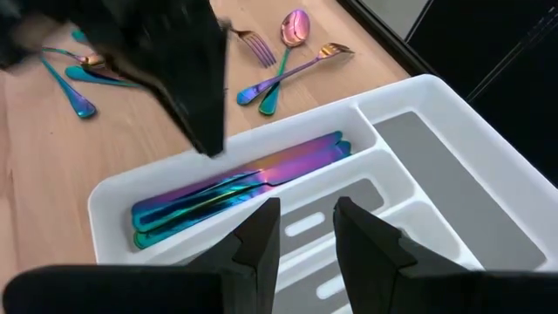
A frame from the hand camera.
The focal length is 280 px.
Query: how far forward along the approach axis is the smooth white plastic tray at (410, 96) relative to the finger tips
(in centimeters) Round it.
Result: 26 centimeters.
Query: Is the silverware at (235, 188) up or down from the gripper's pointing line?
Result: Down.
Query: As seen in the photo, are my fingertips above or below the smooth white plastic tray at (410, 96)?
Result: Below.
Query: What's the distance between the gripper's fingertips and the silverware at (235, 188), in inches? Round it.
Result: 7 inches.
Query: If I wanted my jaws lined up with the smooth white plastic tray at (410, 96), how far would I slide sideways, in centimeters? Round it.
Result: 15 centimeters right.
